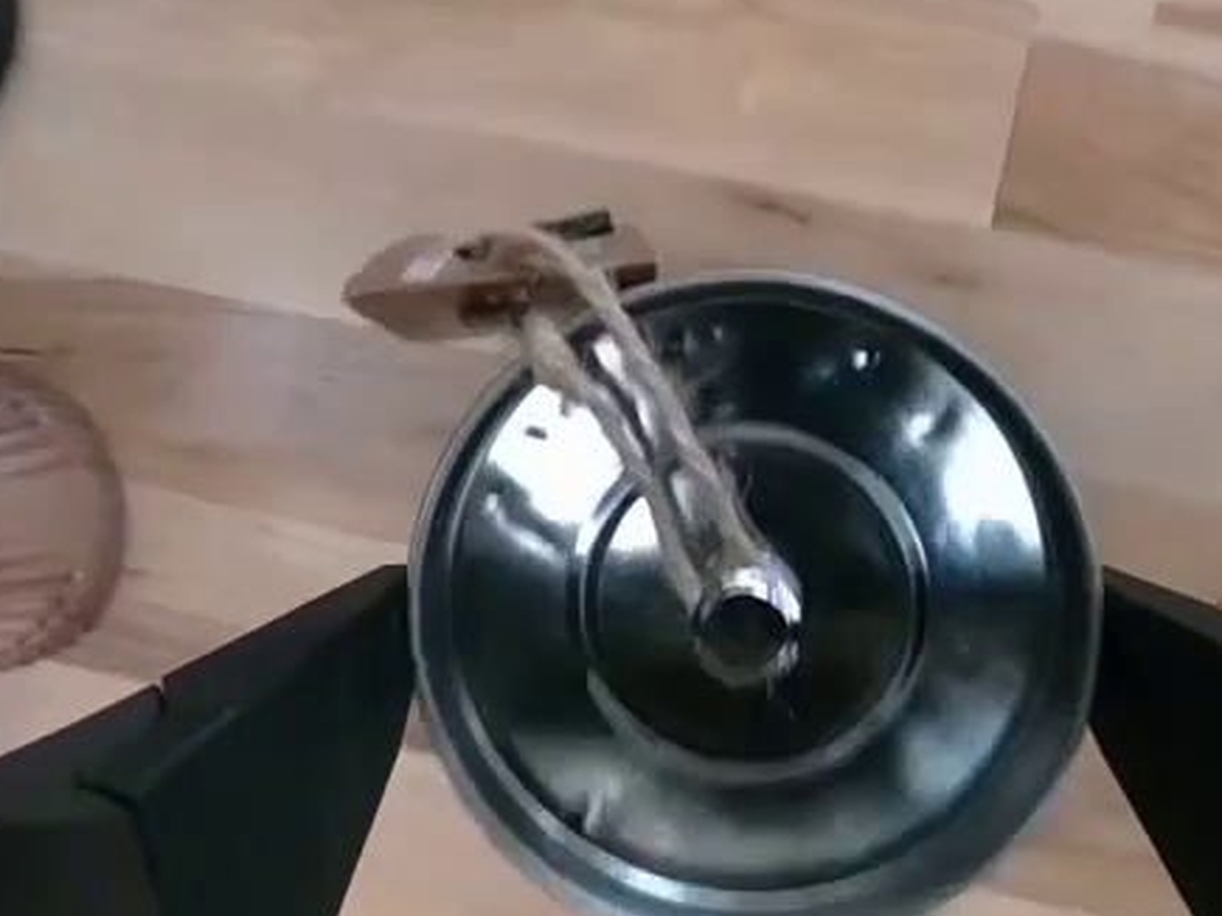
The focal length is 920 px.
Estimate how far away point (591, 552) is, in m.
0.098
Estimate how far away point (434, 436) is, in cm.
19.9
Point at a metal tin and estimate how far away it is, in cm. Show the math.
Position in the image: (740, 816)
Edge pixels: (414, 606), (1096, 606)
Span in pixels = 1096 - 414 = 682 px
True span: about 7.3 cm
Depth = focal length * true span / span in pixels = 920 * 7.3 / 682 = 9.8 cm
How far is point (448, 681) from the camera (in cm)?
9.9
